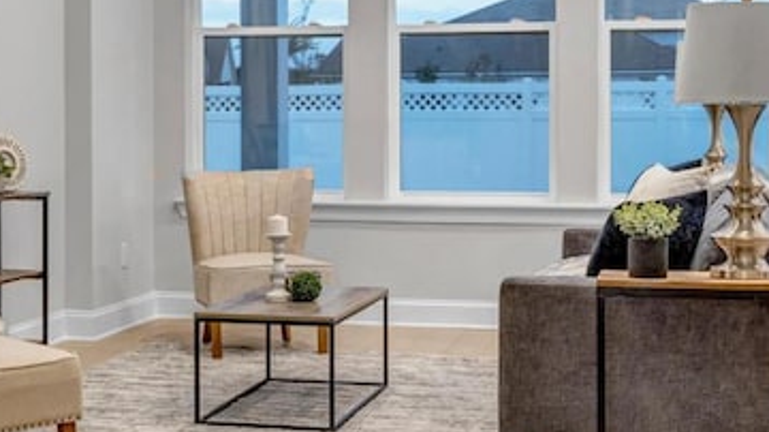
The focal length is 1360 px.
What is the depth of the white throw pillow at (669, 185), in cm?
439.1
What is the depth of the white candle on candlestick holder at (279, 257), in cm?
515.6
